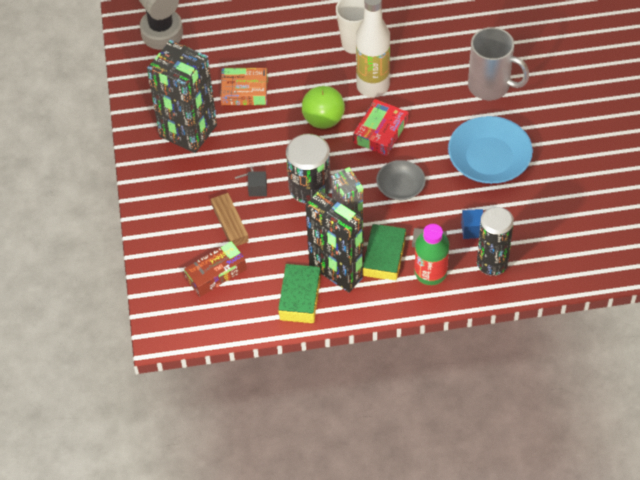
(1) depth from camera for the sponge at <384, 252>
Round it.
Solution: About 2.6 metres.
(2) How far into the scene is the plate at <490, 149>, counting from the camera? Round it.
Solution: About 2.8 metres.
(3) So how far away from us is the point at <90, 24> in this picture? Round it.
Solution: About 3.8 metres.
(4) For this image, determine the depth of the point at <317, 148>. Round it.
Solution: About 2.6 metres.
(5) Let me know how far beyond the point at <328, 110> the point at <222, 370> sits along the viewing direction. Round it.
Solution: About 0.5 metres.
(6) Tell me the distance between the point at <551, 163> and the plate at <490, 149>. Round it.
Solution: About 0.1 metres.
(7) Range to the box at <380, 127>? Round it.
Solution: About 2.8 metres.
